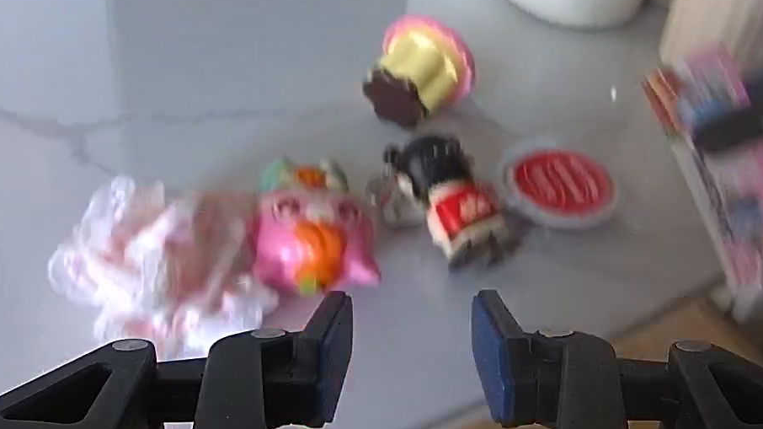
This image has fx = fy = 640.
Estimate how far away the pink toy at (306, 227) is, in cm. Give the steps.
True size ≈ 4.3 cm
Opposite edges: (257, 227), (373, 227)
Size in pixels = 373 - 257 = 116 px
Distance = focal length · true size / size in pixels = 640 · 4.3 / 116 = 23.7 cm
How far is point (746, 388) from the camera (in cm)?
8.2
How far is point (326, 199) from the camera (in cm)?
23.2
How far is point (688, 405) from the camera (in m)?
0.08
